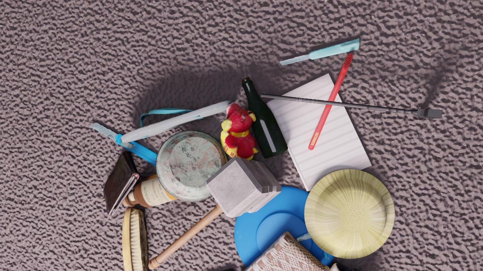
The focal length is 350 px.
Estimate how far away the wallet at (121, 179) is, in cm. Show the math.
Edge pixels: (133, 160), (106, 210)
Real size across the view: about 13.0 cm
Apparent size = sqrt((133 - 106)^2 + (210 - 160)^2) = 57 px
Distance = focal length * real size / apparent size = 350 * 13.0 / 57 = 79.8 cm
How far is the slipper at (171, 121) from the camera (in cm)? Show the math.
Edge pixels: (121, 140), (229, 105)
Real size across the view: about 24.5 cm
Apparent size = sqrt((229 - 121)^2 + (140 - 105)^2) = 114 px
Distance = focal length * real size / apparent size = 350 * 24.5 / 114 = 75.2 cm
